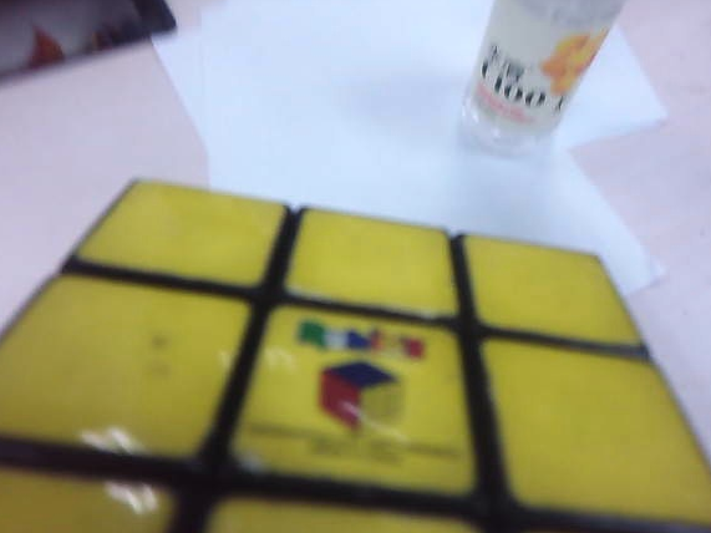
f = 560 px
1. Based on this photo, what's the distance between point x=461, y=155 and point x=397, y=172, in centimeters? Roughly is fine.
4 centimeters
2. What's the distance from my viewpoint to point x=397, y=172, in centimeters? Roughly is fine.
36 centimeters
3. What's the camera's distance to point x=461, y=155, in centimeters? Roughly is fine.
37 centimeters
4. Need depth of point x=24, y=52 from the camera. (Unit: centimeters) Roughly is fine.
38 centimeters
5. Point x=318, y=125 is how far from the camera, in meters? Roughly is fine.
0.37 meters
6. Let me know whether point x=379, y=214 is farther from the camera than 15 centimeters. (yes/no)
yes
